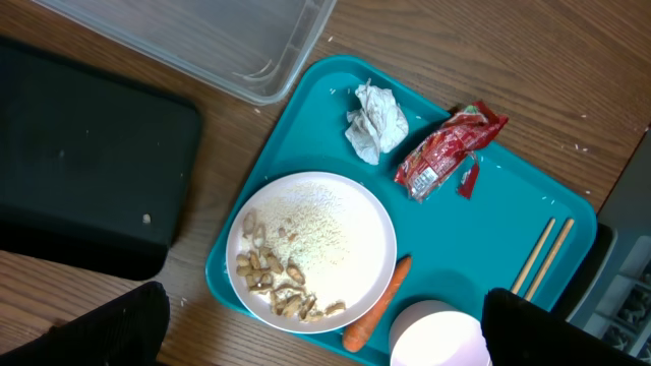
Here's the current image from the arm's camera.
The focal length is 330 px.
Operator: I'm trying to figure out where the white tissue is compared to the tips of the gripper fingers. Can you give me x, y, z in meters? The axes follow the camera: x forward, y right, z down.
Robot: (0.232, 0.053, -0.086)
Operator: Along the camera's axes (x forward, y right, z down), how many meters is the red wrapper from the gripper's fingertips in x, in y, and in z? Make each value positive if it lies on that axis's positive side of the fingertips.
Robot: (0.256, 0.153, -0.090)
